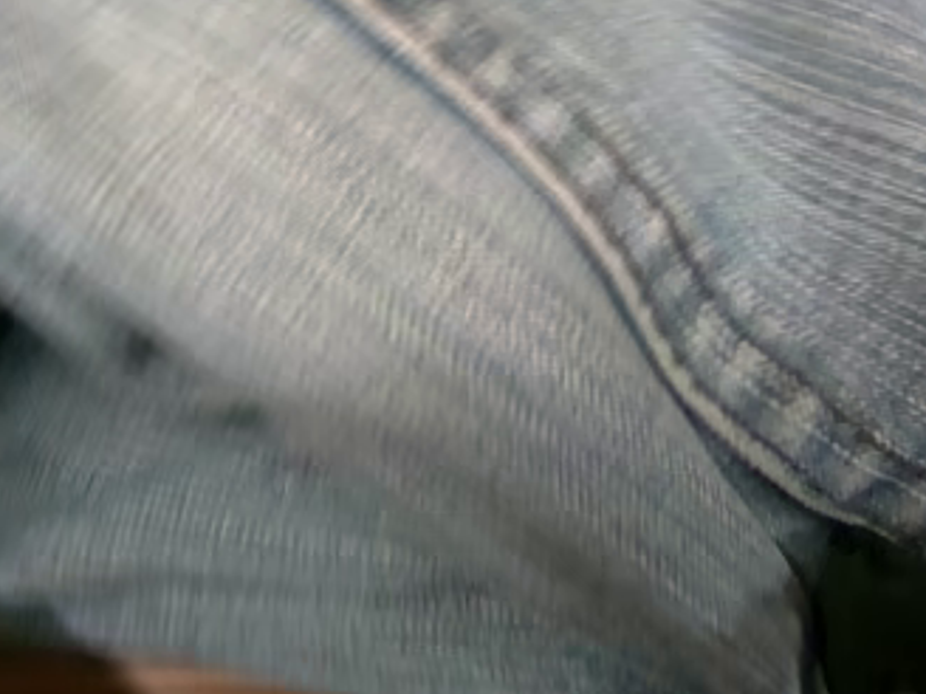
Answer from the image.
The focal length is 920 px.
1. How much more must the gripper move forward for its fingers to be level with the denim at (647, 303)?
3.5 cm
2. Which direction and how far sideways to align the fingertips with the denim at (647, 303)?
right by 3.6 cm
